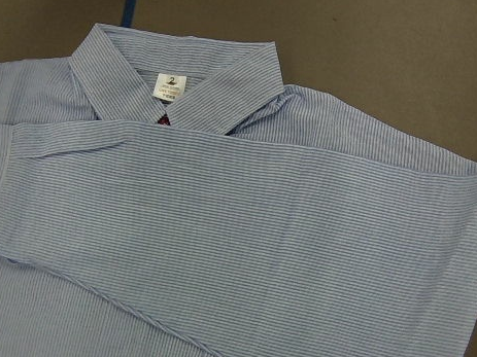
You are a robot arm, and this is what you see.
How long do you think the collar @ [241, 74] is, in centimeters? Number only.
18.6

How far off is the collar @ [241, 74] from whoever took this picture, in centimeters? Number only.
40.4

